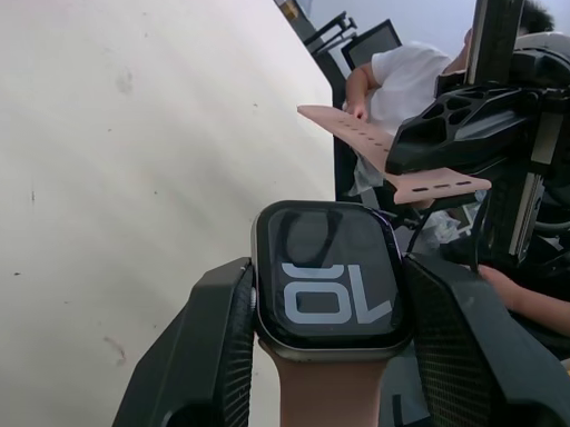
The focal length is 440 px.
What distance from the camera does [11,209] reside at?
147 mm

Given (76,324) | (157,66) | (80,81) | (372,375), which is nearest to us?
(372,375)

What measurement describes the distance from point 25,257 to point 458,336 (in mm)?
134

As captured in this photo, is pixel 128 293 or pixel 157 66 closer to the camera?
pixel 128 293

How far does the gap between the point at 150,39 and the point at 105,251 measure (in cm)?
15.7

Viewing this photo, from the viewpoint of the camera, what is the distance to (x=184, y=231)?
211mm

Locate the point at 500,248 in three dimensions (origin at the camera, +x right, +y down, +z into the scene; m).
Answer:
(0.096, 0.016, 0.191)

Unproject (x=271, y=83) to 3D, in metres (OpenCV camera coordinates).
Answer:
(-0.012, -0.119, 0.408)

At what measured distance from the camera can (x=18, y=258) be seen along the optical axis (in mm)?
141

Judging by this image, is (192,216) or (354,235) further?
(192,216)

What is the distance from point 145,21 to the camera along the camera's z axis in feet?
0.903

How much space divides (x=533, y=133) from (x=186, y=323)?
14.1cm

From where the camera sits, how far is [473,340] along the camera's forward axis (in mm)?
63

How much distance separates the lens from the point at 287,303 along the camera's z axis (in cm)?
9.1

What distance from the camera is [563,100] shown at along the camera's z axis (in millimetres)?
147

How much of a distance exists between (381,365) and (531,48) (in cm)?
14.6

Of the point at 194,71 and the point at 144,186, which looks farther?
the point at 194,71

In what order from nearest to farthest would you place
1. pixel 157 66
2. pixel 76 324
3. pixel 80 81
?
1. pixel 76 324
2. pixel 80 81
3. pixel 157 66

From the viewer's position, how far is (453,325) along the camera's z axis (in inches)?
2.75

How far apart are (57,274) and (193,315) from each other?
0.320 ft

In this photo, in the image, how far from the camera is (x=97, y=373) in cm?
14.3

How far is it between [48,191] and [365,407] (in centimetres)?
13.4

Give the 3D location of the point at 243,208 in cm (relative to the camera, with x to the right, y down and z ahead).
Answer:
(-2.5, -0.3, 26.4)
